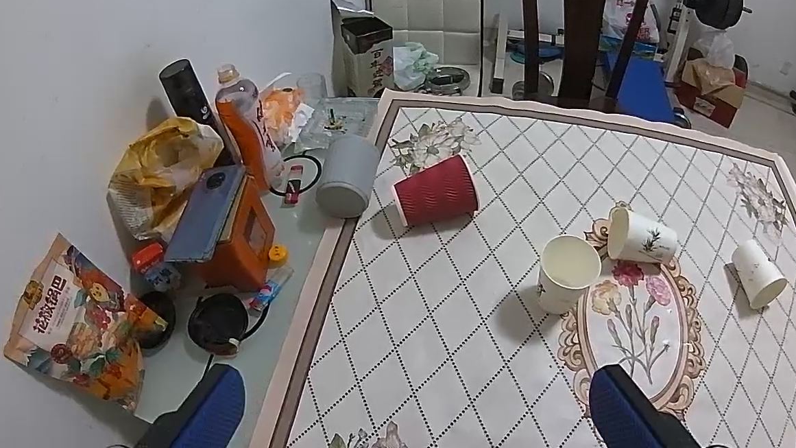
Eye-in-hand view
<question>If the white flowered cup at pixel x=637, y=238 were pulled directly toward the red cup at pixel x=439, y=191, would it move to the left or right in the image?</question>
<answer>left</answer>
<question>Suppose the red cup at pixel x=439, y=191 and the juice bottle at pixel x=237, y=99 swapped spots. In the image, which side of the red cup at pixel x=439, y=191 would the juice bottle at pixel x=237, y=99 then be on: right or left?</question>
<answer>right</answer>
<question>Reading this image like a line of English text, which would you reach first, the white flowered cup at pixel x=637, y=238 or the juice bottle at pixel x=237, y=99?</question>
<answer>the juice bottle</answer>
